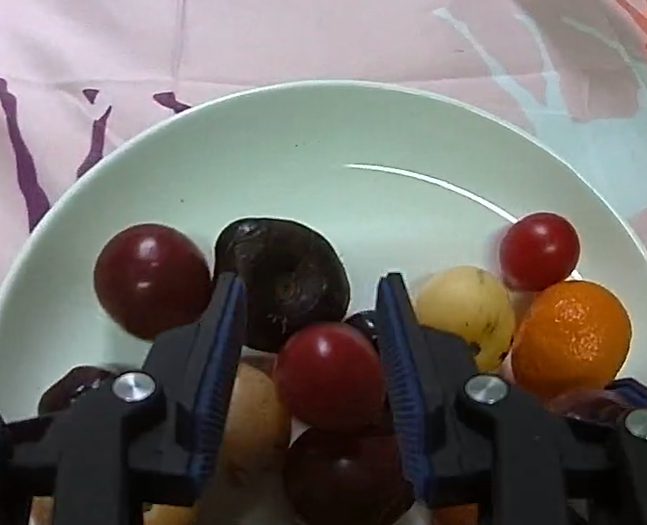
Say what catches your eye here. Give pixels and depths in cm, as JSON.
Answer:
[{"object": "orange", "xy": [572, 337], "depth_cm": 16.3}, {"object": "little red fruit", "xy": [539, 249], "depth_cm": 18.5}, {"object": "white plate", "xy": [326, 139], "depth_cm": 20.4}, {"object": "big dark fruit", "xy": [286, 269], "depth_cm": 17.3}, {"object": "red plum", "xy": [151, 282], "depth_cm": 16.0}, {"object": "pale yellow fruit", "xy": [466, 316], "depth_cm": 16.7}]

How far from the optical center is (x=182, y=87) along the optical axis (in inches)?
9.07

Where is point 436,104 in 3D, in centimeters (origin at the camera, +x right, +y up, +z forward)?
(4.5, 6.2, 20.3)

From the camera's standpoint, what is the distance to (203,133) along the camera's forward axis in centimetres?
18.8

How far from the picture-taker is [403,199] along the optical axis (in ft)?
0.690

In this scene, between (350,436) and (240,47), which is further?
(240,47)

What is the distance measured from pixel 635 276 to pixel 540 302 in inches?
2.15

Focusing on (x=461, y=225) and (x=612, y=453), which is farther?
(x=461, y=225)

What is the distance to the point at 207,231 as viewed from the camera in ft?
0.638

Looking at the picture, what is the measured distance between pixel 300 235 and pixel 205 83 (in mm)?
103

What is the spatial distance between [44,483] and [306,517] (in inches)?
3.78

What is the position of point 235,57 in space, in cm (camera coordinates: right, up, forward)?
(-4.2, 9.7, 24.0)

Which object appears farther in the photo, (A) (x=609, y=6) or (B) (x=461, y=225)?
(A) (x=609, y=6)

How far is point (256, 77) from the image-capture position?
23.7 cm

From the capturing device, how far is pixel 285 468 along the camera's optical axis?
154mm

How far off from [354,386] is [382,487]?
0.034 meters

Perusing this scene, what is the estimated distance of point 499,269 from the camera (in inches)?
8.16

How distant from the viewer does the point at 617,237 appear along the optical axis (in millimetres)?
195
